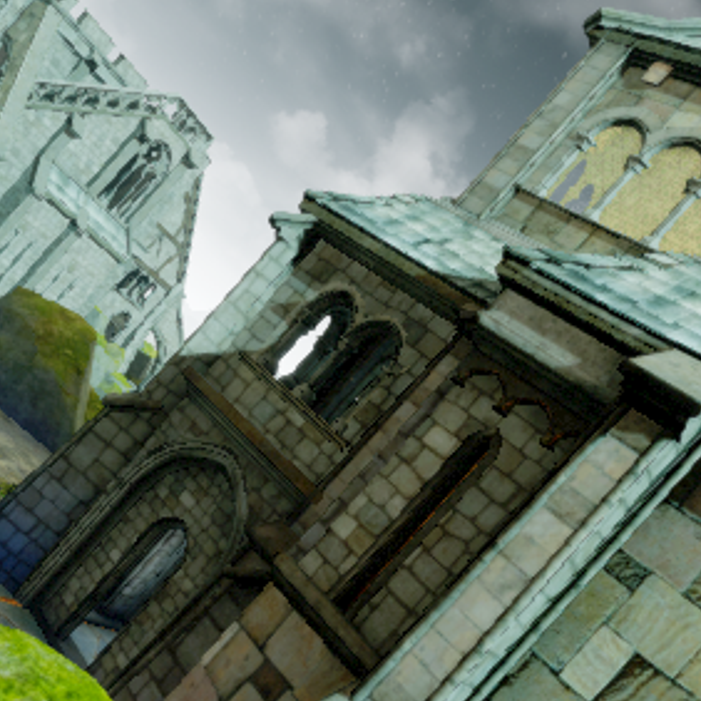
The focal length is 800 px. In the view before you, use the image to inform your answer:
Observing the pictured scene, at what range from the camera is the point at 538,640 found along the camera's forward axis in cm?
780

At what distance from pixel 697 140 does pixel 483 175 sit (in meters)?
3.11

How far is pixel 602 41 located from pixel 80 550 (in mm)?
12368

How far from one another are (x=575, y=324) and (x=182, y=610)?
20.8 ft

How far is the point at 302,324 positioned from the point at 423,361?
2.28 metres

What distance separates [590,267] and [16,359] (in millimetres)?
19461

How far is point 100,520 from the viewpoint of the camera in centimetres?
1287

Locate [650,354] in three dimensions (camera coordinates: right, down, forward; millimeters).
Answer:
(2632, 34, 7827)

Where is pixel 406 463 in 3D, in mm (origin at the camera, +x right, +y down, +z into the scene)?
(551, 1251, 9045)

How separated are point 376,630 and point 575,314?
384 centimetres

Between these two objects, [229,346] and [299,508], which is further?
[229,346]

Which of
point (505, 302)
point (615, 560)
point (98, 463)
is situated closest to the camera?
point (615, 560)

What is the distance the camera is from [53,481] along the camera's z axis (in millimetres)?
12818

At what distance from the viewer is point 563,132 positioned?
46.0 feet

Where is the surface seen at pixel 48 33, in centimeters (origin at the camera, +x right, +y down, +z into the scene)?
(-1191, -1248, 2966)

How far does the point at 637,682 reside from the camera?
7.41 m

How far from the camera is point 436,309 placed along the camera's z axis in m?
12.1

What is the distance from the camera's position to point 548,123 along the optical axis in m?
14.1

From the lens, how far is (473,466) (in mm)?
9422

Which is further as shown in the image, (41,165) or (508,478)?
(41,165)

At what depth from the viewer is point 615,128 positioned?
1393cm

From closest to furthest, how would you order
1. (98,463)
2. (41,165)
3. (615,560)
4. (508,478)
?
1. (615,560)
2. (508,478)
3. (98,463)
4. (41,165)

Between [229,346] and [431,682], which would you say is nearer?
[431,682]
